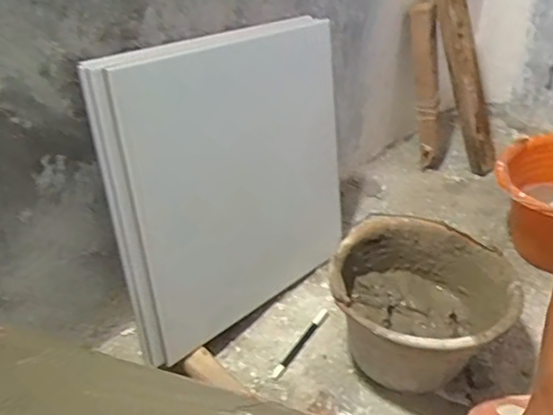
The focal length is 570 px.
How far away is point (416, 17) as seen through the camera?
111.3cm

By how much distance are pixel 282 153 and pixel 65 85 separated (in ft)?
1.159

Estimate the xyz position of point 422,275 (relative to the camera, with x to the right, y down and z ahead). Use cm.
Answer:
(23.1, 10.7, 89.7)

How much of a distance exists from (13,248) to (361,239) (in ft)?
1.534

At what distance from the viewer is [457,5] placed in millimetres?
1109

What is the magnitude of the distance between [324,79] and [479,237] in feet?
1.454

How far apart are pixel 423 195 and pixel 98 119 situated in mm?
783

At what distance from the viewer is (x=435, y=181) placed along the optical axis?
1252mm

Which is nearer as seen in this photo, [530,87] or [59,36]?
[59,36]

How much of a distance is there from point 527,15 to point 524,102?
0.200m

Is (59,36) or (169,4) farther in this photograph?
(169,4)

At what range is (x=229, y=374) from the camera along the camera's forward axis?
2.649ft

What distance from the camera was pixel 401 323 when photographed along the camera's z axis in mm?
831

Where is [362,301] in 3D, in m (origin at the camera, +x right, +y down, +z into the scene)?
(0.126, 0.137, 0.829)

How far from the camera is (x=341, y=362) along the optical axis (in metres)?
0.846

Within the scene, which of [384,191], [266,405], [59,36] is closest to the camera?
[266,405]

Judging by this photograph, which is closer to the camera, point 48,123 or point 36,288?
point 48,123

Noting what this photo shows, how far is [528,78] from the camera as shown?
1.346 meters

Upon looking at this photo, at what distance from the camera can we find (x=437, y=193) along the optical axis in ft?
4.040

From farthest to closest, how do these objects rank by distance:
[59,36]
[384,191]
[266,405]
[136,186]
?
[384,191]
[136,186]
[59,36]
[266,405]

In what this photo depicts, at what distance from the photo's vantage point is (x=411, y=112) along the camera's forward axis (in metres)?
1.312

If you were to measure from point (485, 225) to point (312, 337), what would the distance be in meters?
0.461

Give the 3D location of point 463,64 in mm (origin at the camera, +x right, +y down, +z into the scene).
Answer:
(374, -286, 1142)
